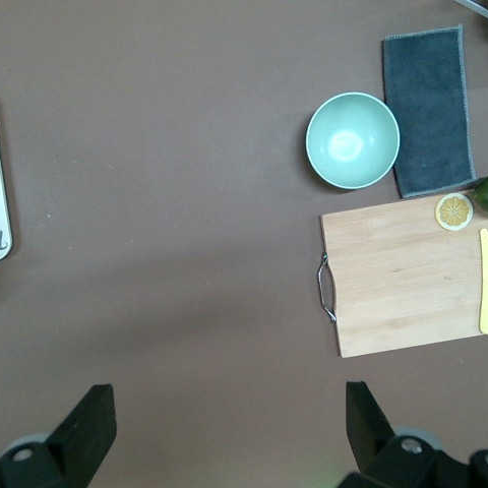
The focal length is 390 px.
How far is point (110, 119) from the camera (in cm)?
59.4
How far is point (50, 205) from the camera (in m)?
0.61
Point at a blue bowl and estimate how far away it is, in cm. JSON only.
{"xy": [353, 132], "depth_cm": 59.3}
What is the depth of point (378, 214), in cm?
61.1
